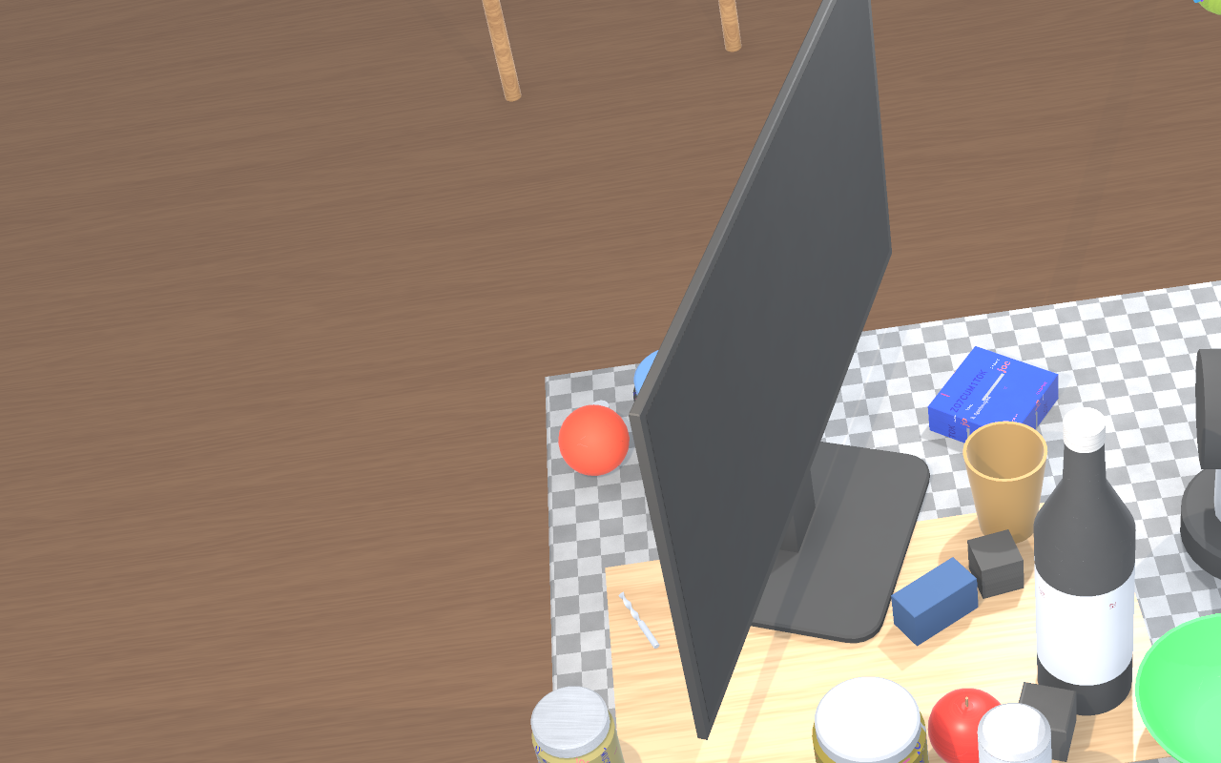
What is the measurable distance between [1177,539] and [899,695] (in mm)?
359

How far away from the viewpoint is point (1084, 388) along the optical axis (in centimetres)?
194.8

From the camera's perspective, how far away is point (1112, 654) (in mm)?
1636

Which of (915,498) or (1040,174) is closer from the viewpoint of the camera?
(915,498)

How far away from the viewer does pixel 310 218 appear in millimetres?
3352

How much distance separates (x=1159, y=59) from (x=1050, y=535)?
1922 millimetres

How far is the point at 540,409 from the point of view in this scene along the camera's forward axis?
116.16 inches

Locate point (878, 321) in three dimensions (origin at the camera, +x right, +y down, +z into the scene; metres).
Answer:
(0.381, -0.085, 2.971)

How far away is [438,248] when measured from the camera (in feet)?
10.65

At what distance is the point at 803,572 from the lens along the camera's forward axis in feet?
5.99

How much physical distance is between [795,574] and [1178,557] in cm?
32.8

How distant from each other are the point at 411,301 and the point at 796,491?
4.861 ft

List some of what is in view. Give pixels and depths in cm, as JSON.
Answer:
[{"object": "box", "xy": [992, 395], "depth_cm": 191.4}, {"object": "jar", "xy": [574, 728], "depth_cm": 157.2}]

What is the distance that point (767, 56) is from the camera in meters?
3.47

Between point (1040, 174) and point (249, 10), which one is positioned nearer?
point (1040, 174)

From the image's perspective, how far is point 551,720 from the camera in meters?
1.58

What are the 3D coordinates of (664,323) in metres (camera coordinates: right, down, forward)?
(0.079, -0.084, 3.039)

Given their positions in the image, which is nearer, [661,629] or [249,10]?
[661,629]
